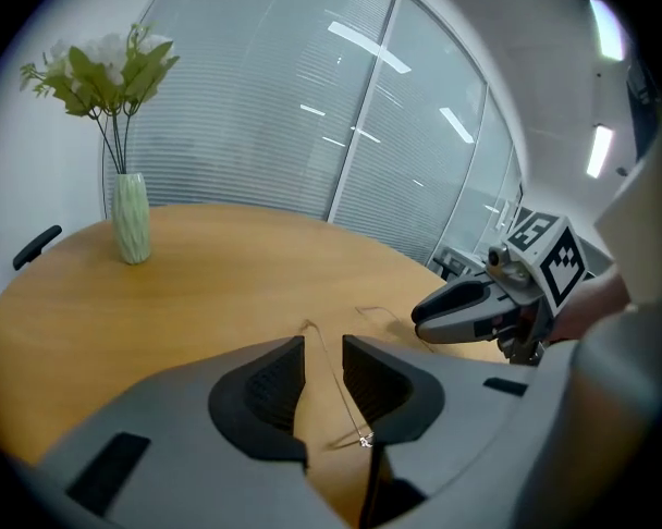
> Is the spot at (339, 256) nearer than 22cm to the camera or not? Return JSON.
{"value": false}
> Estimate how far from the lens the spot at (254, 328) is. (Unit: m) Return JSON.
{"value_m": 0.159}
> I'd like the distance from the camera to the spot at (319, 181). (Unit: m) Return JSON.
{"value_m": 0.697}
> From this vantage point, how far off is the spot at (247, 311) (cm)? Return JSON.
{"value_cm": 17.4}
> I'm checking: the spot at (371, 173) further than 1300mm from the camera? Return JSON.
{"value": false}
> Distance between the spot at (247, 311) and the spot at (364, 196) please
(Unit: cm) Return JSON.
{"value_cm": 81.7}
